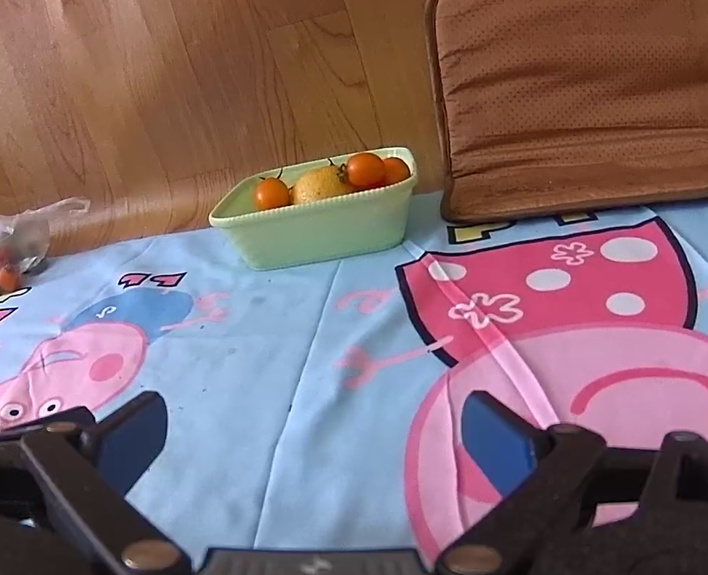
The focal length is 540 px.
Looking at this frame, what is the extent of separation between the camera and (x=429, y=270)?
1.236 feet

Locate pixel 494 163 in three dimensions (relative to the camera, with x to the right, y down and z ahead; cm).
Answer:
(14.6, -12.7, 54.0)

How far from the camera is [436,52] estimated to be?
1.698ft

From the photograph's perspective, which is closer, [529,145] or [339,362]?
[339,362]

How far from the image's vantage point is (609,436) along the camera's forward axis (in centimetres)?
21.2

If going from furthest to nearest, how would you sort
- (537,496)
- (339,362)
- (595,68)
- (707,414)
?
1. (595,68)
2. (339,362)
3. (707,414)
4. (537,496)

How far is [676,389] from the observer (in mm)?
222

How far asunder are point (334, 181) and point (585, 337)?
0.236m

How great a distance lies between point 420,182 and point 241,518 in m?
0.439

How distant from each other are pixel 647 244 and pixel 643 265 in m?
0.030

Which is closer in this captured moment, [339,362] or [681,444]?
[681,444]

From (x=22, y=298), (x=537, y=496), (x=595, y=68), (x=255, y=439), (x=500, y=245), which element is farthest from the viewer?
(x=22, y=298)

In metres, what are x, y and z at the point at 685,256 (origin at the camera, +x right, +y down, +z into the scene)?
(0.221, -0.019, 0.314)

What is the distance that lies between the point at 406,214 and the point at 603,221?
6.20 inches

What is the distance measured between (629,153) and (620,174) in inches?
2.39

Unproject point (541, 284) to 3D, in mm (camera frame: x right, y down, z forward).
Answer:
(118, -2, 331)

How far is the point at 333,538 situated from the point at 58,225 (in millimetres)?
595

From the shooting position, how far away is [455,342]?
0.301 meters

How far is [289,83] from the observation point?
56.2cm

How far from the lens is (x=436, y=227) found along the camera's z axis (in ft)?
1.504

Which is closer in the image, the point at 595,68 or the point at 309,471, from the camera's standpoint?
the point at 309,471

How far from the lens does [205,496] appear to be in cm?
23.5

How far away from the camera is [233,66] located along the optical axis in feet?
1.809
